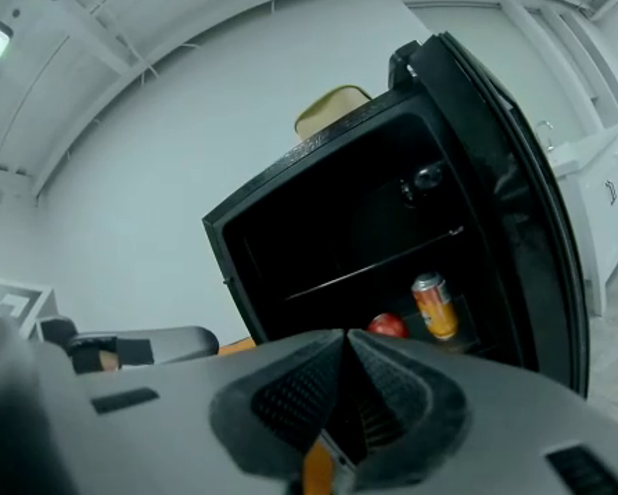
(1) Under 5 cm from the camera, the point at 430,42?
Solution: No.
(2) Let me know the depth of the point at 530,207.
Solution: 10.1 cm.
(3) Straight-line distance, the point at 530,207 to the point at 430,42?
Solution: 15.7 cm.
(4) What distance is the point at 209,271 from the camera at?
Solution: 108.7 cm.
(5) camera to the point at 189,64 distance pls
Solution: 113.0 cm.
